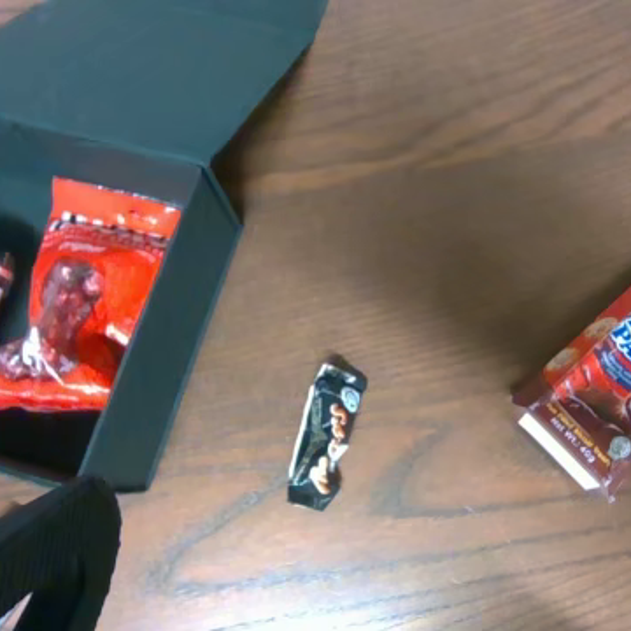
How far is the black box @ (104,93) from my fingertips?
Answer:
Something like 33.8 cm.
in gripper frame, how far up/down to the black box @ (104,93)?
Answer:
Go 5.0 cm up.
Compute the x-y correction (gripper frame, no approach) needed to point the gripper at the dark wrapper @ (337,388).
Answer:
You'd move 3.4 cm left and 11.1 cm down.
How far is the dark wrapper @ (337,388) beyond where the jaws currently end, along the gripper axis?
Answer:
About 21.9 cm, forward only.
